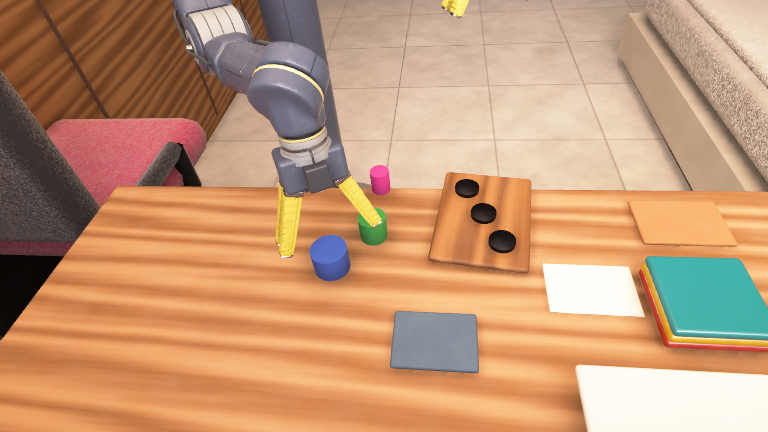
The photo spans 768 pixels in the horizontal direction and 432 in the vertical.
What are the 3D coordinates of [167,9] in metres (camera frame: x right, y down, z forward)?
(-0.948, -0.904, 2.006)

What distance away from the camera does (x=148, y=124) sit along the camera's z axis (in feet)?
4.53

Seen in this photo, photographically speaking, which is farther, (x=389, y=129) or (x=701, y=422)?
(x=389, y=129)

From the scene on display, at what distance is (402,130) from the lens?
230.1 cm

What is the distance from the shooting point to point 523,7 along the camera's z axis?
3.22 m

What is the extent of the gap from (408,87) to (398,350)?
2157 millimetres

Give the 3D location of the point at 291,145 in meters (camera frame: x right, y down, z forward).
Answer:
(-0.117, -0.089, 0.578)

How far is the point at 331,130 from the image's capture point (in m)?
1.42

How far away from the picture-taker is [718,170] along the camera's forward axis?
1.62 meters

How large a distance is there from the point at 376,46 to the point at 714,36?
1838mm

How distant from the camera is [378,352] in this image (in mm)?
646

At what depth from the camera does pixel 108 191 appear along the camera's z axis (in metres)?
1.17

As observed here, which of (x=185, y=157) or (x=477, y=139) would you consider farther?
(x=477, y=139)

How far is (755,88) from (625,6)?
1908 millimetres

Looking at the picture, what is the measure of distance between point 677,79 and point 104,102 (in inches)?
89.99

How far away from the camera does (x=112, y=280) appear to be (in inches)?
30.60

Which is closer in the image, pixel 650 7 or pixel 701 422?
pixel 701 422

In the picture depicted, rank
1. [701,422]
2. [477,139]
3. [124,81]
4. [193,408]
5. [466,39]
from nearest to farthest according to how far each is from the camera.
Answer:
[701,422]
[193,408]
[124,81]
[477,139]
[466,39]

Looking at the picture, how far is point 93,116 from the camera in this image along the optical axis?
159.2 cm

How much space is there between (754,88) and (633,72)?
89.4cm

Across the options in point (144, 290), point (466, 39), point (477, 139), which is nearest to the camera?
point (144, 290)

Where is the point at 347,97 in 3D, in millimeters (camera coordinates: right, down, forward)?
(-204, -663, 2564)

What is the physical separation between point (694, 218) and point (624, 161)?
4.523 ft
